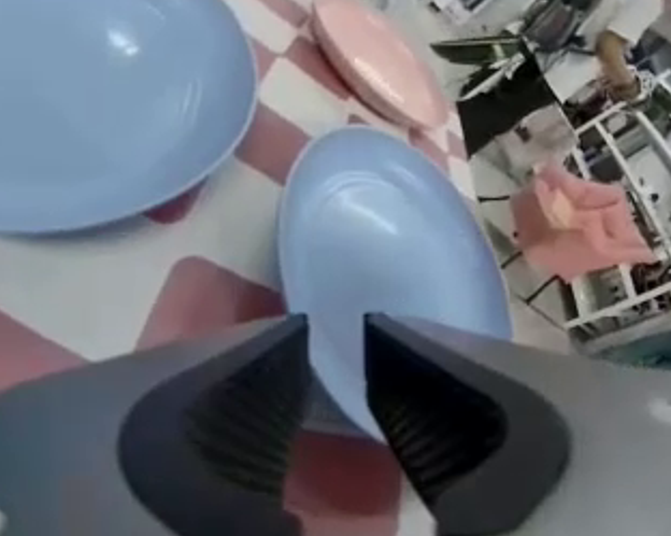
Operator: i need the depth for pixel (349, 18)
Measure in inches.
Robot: around 14.7 in
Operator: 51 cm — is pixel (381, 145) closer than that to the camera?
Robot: yes
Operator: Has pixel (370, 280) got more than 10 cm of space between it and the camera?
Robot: yes
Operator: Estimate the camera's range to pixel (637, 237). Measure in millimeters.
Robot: around 1575 mm
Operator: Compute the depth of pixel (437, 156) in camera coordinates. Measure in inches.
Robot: around 15.6 in
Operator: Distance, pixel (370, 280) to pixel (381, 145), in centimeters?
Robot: around 10.9 cm
